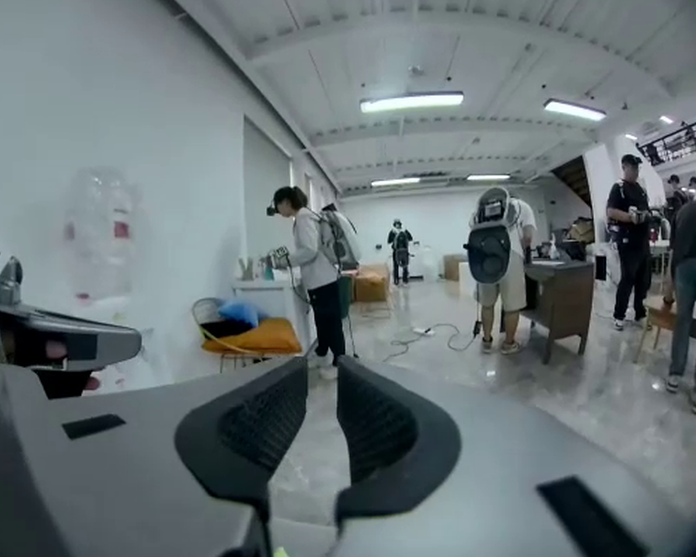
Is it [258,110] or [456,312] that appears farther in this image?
[456,312]

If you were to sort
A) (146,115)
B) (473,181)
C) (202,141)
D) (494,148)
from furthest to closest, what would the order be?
(473,181) → (494,148) → (202,141) → (146,115)

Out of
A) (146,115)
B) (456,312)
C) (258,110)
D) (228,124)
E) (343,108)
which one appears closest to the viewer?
(146,115)

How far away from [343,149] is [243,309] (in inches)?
146.79

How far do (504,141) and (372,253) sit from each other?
3920mm

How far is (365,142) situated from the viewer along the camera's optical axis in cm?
349.1

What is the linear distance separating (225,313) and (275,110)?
8.675ft

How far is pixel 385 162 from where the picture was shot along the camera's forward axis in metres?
4.504

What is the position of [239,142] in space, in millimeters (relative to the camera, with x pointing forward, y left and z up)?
(1546, 973, 1226)

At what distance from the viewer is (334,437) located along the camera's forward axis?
3.535ft

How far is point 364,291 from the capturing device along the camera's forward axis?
13.081 feet

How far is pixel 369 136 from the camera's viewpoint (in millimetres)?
3060

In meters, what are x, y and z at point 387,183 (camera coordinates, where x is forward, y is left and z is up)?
(4.739, -0.985, 2.235)

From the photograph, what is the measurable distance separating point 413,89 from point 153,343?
3464 mm

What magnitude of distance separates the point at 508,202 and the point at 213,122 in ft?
7.904

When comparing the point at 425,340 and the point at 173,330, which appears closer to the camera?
the point at 173,330

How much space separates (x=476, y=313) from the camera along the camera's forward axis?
9.536ft

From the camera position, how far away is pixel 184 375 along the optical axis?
103.8 centimetres

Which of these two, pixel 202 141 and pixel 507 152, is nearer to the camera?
pixel 202 141

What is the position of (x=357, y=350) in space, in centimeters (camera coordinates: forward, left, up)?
(219.4, -10.0, -74.1)

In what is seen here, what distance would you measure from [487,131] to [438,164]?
1.718 m

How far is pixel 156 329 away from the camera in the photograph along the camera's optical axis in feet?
2.102

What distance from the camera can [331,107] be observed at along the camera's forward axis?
2400mm
